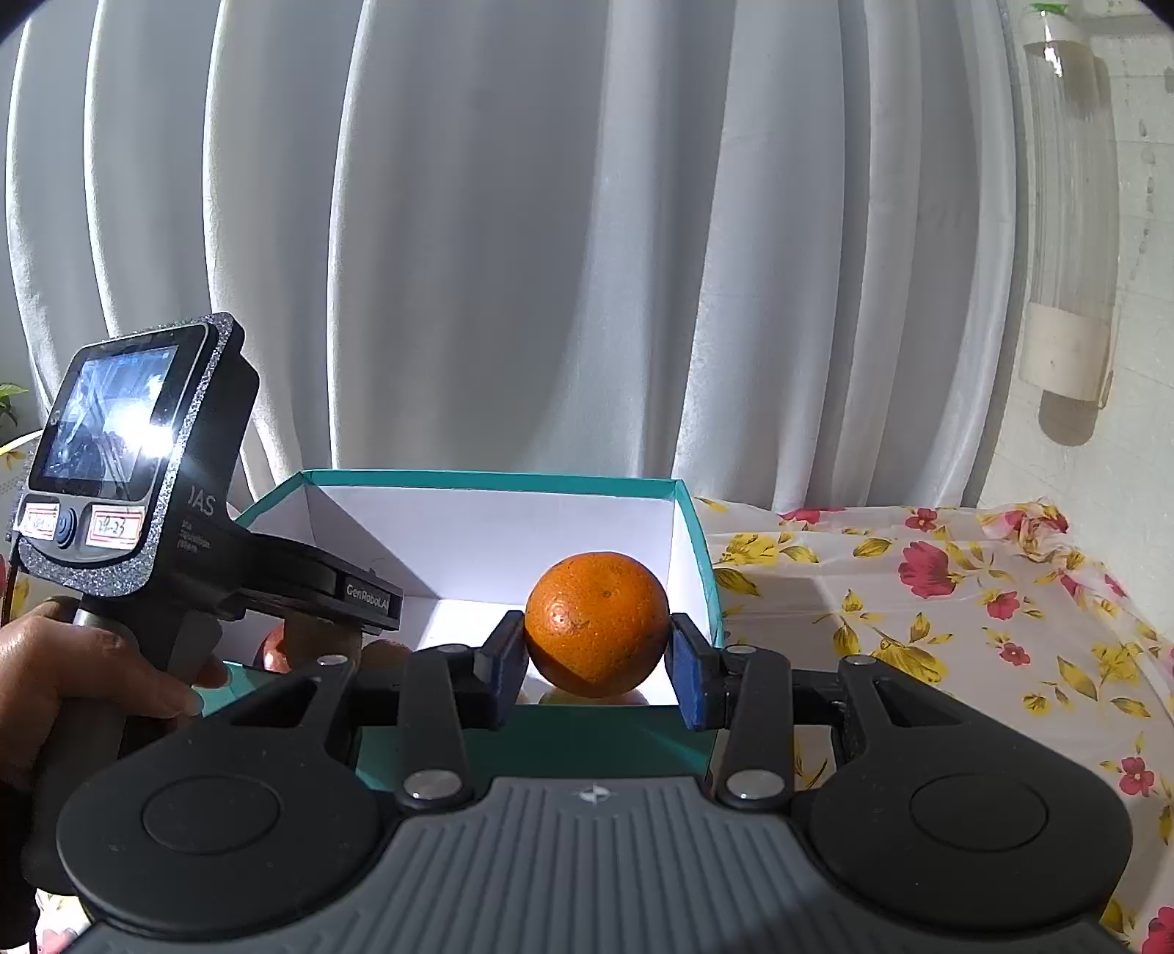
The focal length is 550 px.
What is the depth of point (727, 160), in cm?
42.0
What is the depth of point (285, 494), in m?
0.357
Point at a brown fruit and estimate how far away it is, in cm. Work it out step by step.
Position in the image: (596, 610)
Edge pixels: (593, 552), (601, 697)
Apparent size = √((601 − 593)² + (697 − 552)²) = 145 px
Actual size ≈ 3.5 cm
Depth = focal length × actual size / apparent size = 550 × 3.5 / 145 = 13.3 cm
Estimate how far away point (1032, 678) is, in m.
0.306
